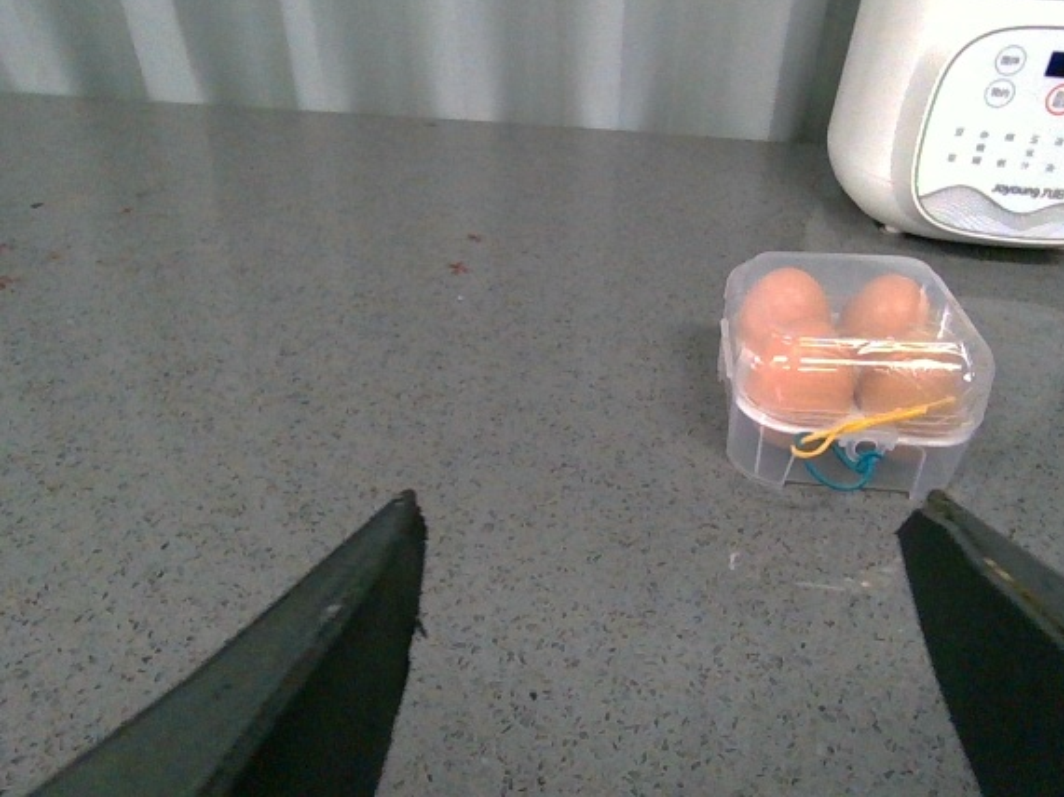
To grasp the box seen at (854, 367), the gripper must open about 10.3 centimeters.
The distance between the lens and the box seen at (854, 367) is 28.3 centimeters.
